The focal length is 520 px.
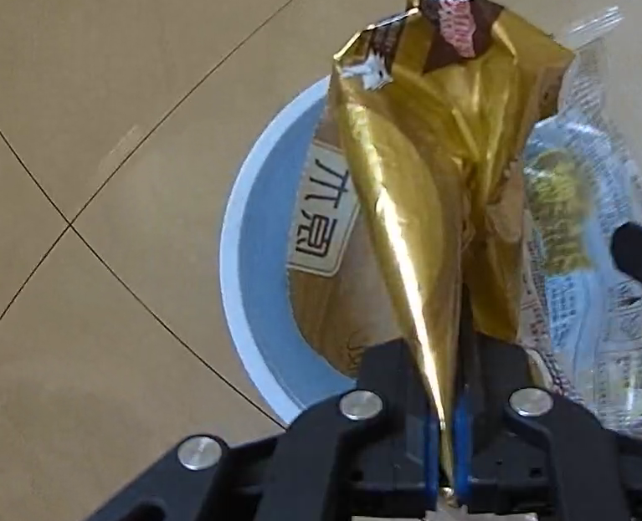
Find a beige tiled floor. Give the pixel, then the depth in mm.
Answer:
(98, 48), 532 mm

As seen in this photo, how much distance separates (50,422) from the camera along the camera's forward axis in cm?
47.8

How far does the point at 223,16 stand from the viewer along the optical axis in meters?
0.543

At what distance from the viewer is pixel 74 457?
1.555 ft

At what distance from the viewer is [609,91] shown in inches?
21.71

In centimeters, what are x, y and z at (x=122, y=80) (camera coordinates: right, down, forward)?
(-23.3, -18.9, 52.8)

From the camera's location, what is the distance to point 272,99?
0.531 m

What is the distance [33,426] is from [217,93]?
0.419 metres

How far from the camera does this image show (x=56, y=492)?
0.468 meters

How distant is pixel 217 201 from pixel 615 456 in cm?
48.2

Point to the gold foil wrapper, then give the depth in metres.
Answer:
(433, 149), 0.099 metres

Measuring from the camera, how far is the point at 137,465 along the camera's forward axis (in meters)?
0.476

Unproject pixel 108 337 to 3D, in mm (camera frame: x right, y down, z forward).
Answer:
(-219, 84, 492)

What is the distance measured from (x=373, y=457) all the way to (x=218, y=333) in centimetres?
43.5

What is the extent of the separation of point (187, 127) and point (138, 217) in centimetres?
10.7

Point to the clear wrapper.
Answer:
(599, 215)

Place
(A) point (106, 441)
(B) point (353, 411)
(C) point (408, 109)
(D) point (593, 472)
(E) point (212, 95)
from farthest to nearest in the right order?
1. (E) point (212, 95)
2. (A) point (106, 441)
3. (C) point (408, 109)
4. (B) point (353, 411)
5. (D) point (593, 472)

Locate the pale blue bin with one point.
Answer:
(257, 248)

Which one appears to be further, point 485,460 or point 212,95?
point 212,95

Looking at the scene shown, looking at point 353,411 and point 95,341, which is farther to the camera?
point 95,341

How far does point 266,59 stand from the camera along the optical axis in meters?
0.537
